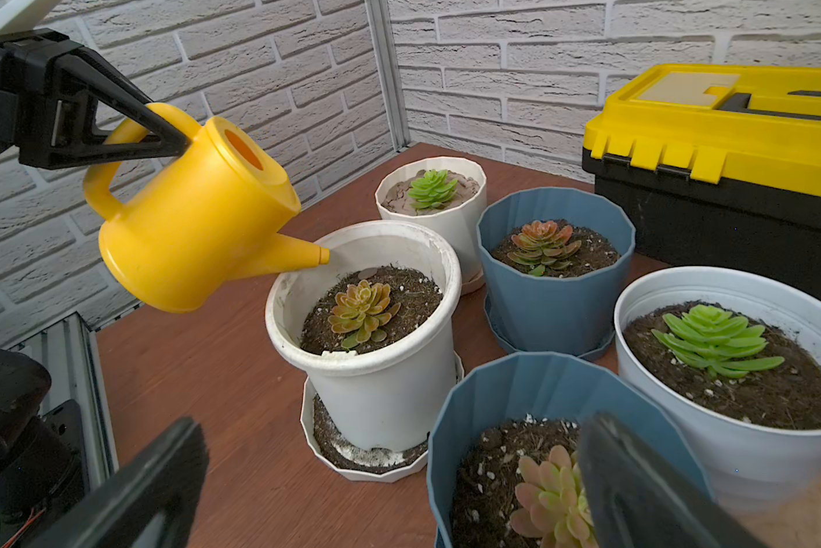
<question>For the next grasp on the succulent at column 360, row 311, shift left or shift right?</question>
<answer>left</answer>
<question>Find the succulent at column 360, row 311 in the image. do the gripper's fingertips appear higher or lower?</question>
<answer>lower</answer>
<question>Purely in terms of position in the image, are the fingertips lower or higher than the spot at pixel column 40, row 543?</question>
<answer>higher</answer>
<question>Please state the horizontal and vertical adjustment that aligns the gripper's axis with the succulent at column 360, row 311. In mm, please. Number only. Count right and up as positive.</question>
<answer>(-32, -138)</answer>
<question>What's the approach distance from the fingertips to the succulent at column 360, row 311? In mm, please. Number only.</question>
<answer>213</answer>
